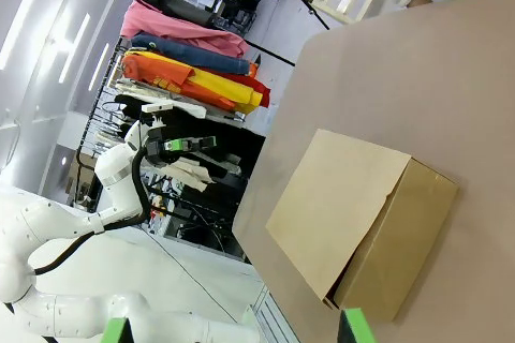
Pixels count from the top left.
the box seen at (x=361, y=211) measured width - 18.4 centimeters.
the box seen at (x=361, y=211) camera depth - 41.3 centimeters.
